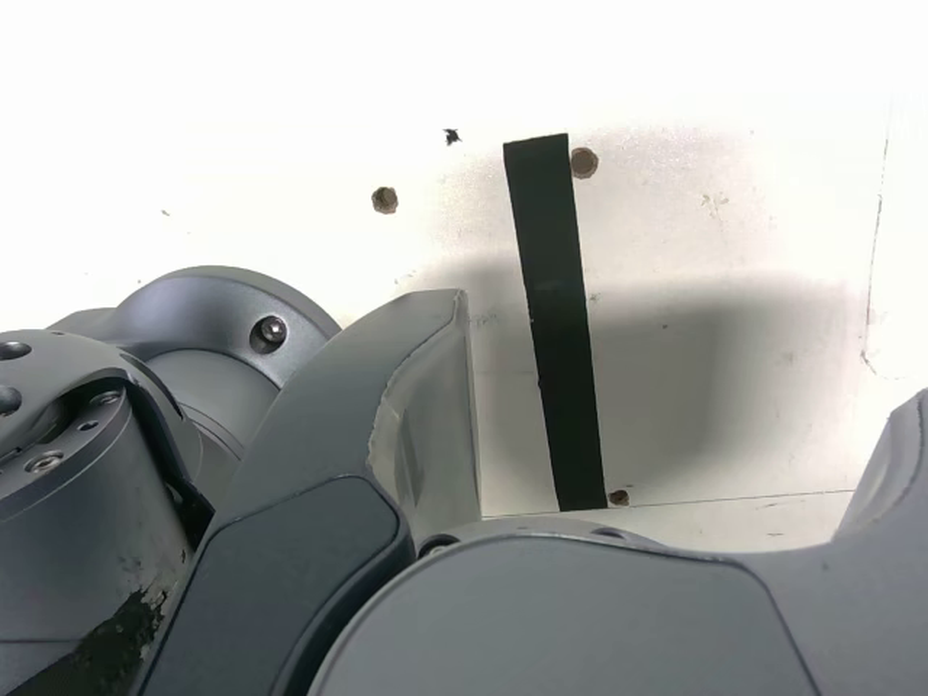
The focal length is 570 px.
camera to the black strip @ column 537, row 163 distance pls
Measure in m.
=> The depth is 0.176 m.
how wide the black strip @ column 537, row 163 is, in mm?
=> About 19 mm, judging by the image.
